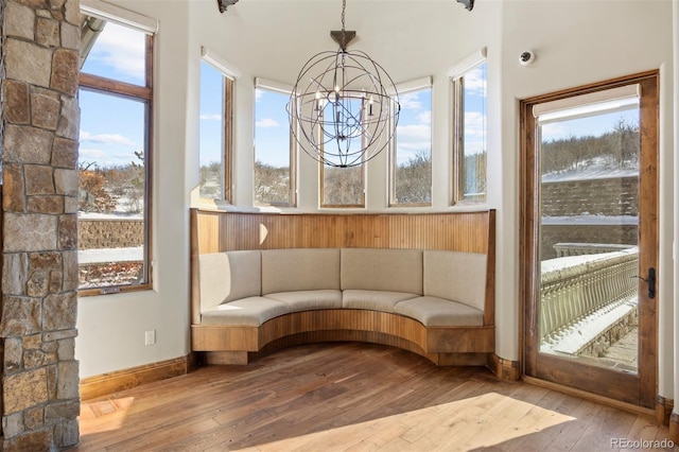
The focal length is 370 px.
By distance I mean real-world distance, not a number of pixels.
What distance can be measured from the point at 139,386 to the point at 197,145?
7.13ft

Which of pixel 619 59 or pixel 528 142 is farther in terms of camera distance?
pixel 528 142

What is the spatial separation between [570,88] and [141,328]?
3918mm

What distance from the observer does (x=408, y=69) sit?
4.45 meters

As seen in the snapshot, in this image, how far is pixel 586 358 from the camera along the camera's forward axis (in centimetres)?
293

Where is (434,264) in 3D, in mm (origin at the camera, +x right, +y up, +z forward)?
(1043, -425, 4109)

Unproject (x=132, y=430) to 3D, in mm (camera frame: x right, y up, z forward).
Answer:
(-1324, -1303, 2389)

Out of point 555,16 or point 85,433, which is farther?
point 555,16

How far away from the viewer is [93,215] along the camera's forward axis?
9.50ft

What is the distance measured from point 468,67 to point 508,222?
173cm

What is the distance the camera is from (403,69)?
449cm

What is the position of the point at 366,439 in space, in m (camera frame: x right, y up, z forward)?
(0.17, -1.31, 2.29)

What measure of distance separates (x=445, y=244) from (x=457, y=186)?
2.16ft

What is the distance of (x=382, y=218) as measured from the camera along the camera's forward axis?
182 inches

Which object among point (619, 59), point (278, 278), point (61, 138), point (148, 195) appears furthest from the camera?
point (278, 278)

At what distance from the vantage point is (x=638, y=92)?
2627 millimetres

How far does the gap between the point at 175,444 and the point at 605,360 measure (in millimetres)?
3062

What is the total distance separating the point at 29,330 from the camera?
212 centimetres

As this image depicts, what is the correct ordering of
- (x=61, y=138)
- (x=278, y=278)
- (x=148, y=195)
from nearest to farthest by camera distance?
(x=61, y=138)
(x=148, y=195)
(x=278, y=278)

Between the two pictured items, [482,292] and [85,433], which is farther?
[482,292]

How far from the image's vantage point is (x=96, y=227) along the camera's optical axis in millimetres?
2904

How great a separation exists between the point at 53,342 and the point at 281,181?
2.91 metres

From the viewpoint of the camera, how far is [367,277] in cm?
449
